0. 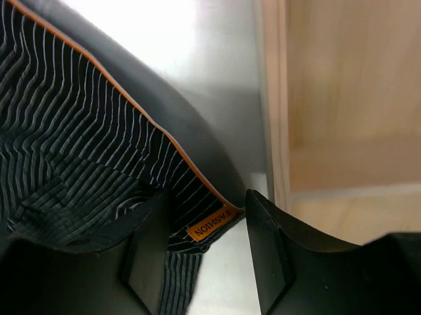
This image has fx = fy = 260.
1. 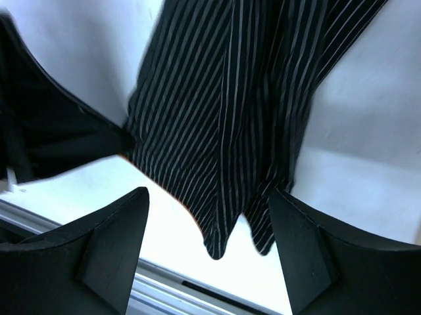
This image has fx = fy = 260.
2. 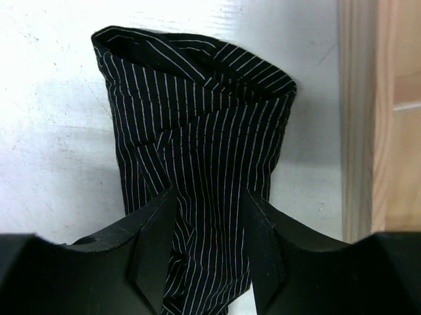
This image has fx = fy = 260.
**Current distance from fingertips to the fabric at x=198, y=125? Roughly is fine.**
About 4 cm straight-line.

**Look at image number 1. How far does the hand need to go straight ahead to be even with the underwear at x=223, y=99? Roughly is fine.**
Estimated 5 cm.

